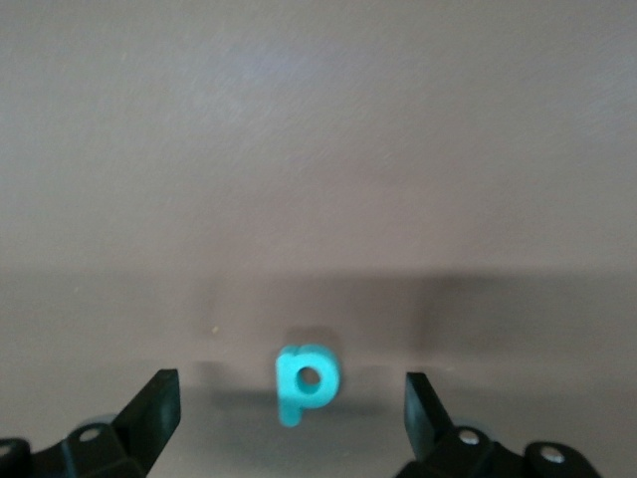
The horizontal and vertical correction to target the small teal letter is 1 millimeter right and 1 millimeter down.
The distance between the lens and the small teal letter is 154 millimeters.
